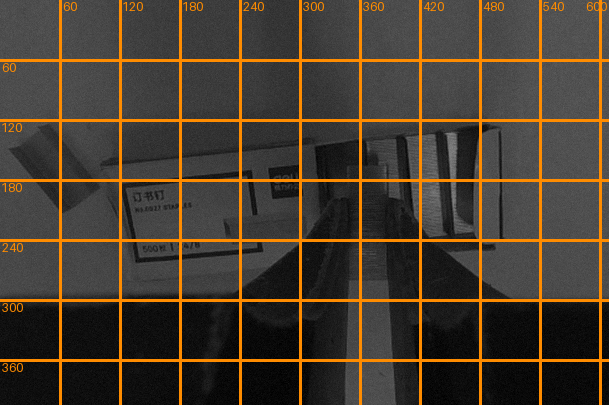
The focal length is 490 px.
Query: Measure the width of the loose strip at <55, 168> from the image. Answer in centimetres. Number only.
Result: 1.6
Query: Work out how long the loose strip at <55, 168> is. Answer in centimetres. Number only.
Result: 2.7
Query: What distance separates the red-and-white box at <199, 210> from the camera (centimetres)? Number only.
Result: 15.7
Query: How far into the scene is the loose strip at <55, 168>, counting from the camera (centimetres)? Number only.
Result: 16.4
